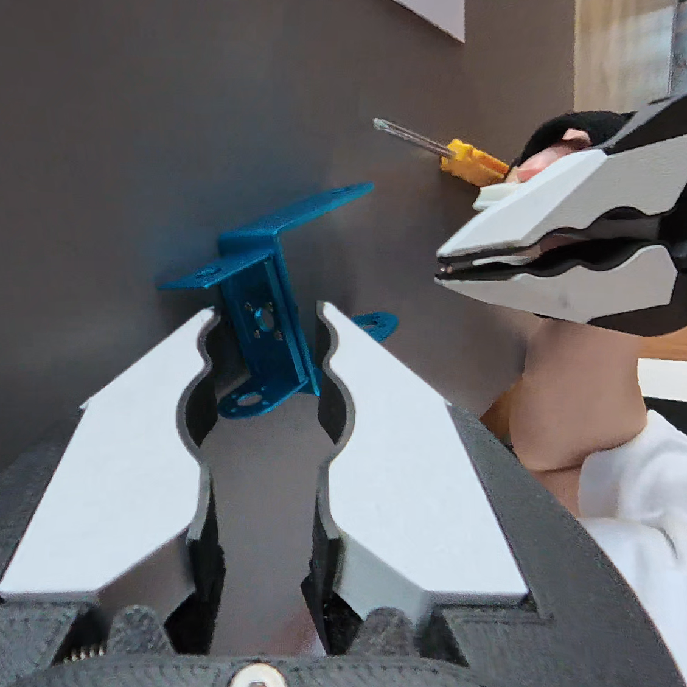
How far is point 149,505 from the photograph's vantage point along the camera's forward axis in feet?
0.233

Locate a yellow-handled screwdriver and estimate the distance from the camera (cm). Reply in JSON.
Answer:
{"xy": [445, 150], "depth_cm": 25.4}

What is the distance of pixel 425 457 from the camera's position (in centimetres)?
8.6

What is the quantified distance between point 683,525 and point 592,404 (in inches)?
3.82

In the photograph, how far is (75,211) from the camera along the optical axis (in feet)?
0.374

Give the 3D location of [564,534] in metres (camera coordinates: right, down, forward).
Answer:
(0.031, 0.027, 0.075)

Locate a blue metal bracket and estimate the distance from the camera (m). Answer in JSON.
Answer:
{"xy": [261, 269], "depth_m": 0.142}

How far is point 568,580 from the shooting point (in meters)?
0.069

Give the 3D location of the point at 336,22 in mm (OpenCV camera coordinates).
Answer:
(-5, -123, 192)

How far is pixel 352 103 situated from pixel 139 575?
19.5cm

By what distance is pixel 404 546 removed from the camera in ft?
0.230

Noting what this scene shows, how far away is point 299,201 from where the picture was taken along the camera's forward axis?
18.3 centimetres

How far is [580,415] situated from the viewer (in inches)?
16.07

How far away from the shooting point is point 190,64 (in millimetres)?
139
